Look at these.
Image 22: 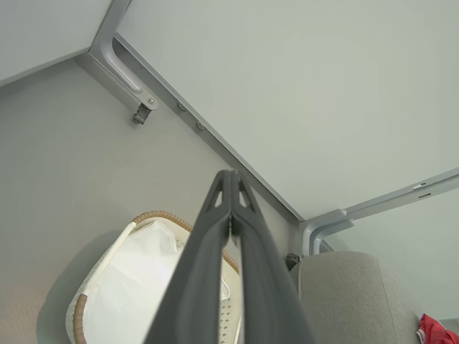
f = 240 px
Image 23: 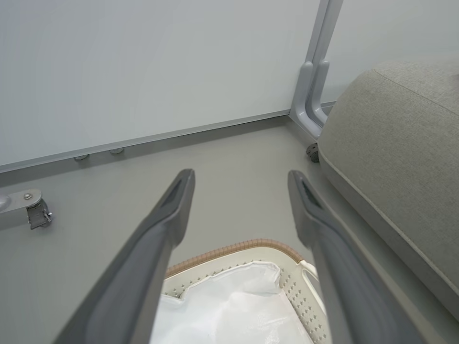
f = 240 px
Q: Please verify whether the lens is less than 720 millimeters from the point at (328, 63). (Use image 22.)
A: yep
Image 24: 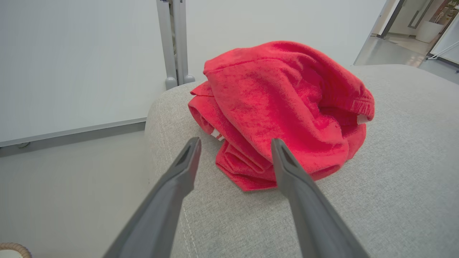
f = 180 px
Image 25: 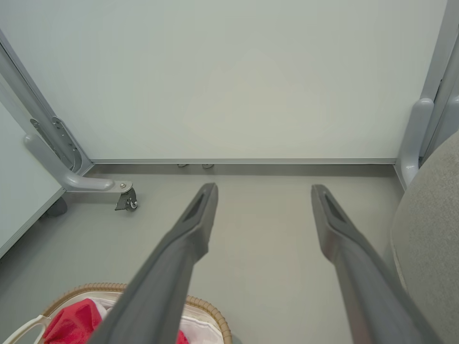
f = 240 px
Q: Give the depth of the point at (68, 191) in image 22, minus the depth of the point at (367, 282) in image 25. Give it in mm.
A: 398 millimeters
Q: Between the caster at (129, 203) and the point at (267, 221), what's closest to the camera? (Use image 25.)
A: the point at (267, 221)
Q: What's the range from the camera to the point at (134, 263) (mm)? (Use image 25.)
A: 570 millimeters
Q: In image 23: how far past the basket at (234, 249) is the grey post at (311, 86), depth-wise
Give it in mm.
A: 390 millimeters
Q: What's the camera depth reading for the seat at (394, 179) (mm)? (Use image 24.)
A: 227 millimeters
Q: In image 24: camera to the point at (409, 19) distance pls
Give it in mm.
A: 3142 millimeters
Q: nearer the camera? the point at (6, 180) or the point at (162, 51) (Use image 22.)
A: the point at (6, 180)
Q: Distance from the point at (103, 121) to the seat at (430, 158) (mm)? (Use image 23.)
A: 649 millimeters
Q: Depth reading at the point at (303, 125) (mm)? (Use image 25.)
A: 549 millimeters
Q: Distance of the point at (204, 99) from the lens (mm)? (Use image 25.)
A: 572 millimeters
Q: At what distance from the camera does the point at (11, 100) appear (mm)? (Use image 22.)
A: 446 millimeters
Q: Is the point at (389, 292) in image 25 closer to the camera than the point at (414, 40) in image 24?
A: yep
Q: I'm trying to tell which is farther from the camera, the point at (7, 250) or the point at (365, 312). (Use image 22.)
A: the point at (365, 312)
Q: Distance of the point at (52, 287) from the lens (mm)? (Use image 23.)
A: 432 millimeters
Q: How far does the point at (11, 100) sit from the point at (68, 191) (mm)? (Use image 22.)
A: 223 millimeters
